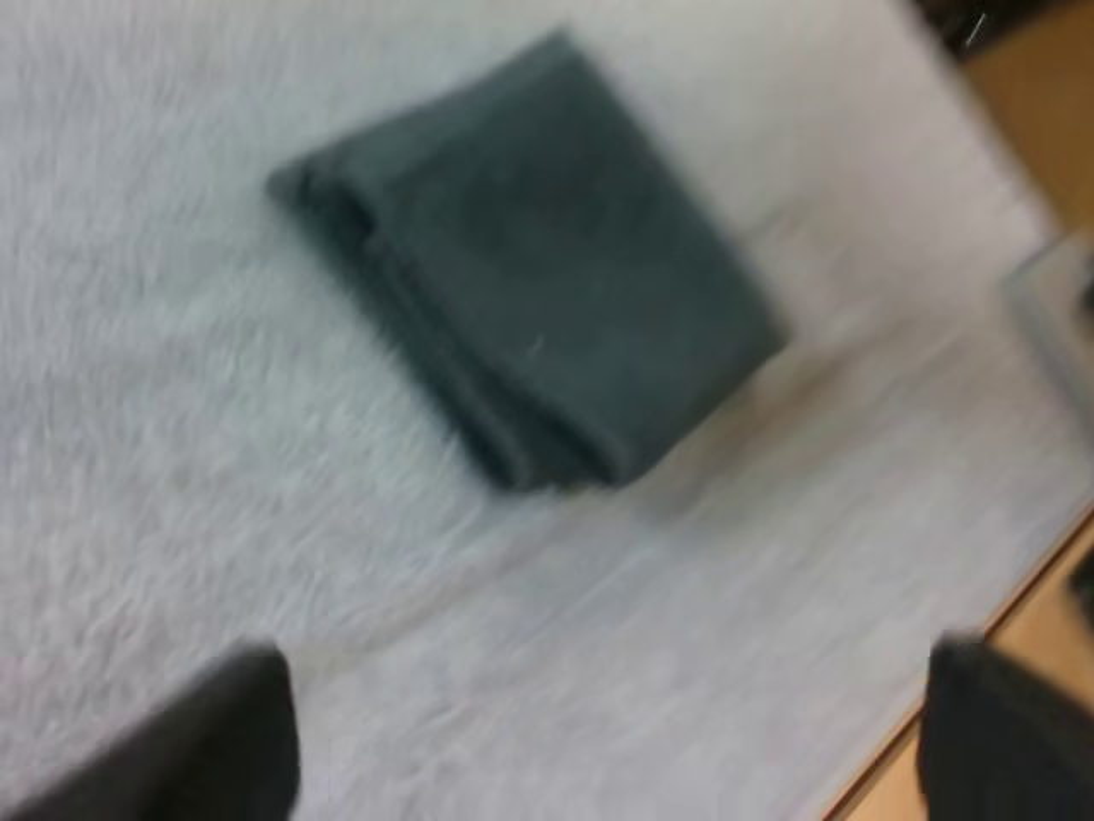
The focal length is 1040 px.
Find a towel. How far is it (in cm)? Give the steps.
Pixel: (578, 317)
Endpoints: (417, 109), (675, 444)
Apparent span = sqrt((675 - 417)^2 + (444 - 109)^2) = 423 px
Actual span ≈ 14.0 cm
Distance = focal length * actual span / apparent span = 1040 * 14.0 / 423 = 34.4 cm
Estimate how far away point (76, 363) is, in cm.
28.0
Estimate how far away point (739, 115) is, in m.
0.457
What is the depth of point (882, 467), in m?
0.414
